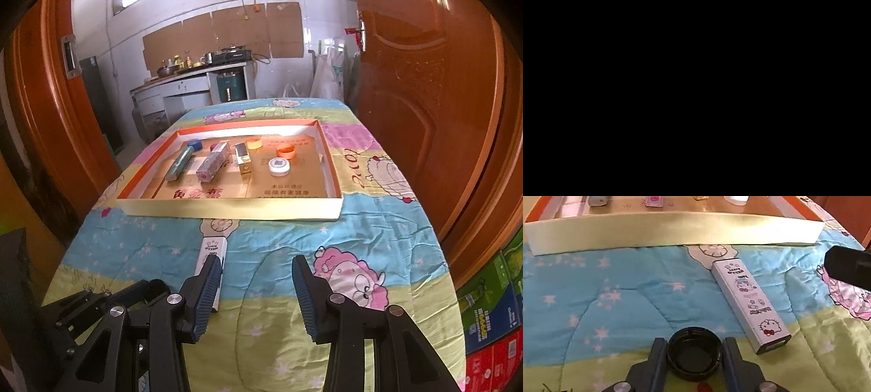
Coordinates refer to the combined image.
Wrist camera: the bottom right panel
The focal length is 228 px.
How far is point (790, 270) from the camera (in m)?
0.200
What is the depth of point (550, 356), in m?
0.108
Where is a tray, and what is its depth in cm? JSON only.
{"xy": [676, 240], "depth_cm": 19.3}
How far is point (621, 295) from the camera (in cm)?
15.0
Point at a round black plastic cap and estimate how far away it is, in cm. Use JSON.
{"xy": [695, 353], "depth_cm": 12.4}
